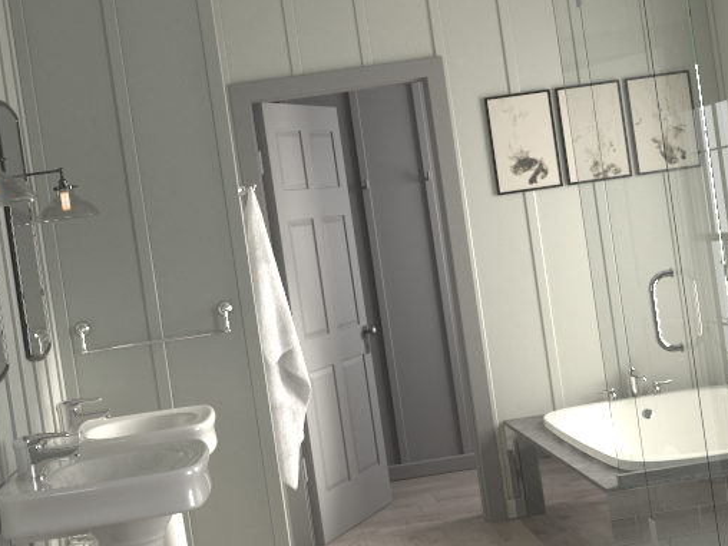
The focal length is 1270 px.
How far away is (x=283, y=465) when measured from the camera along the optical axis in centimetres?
498

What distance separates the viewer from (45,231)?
4760 mm

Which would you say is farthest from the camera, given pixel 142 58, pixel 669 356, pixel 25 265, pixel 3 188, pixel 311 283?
pixel 311 283

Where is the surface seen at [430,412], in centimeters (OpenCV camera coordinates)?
(38, 80, 729)

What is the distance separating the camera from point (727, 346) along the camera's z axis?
317cm

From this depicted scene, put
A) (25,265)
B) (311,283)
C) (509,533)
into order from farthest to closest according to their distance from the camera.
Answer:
(311,283) > (509,533) > (25,265)

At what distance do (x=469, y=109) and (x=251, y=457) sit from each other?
206 cm

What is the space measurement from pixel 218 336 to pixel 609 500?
1.57 meters

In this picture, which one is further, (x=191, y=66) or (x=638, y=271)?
(x=191, y=66)

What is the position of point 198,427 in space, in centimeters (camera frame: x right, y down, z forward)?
(-53, 50, 406)

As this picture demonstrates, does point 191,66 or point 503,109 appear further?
point 503,109

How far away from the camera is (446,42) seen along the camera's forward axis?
5937 mm

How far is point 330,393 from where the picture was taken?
6.20 meters

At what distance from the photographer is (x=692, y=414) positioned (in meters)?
3.50

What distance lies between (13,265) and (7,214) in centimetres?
17

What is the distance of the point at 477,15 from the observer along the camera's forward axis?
5.95 meters

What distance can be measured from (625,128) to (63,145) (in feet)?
7.15

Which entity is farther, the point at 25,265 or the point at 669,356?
the point at 25,265

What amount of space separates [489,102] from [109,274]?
2094 mm

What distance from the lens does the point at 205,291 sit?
15.9ft

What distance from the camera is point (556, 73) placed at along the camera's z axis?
599 cm

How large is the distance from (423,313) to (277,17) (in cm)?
213

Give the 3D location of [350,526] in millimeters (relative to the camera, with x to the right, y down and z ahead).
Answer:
(-70, 1242, 6221)
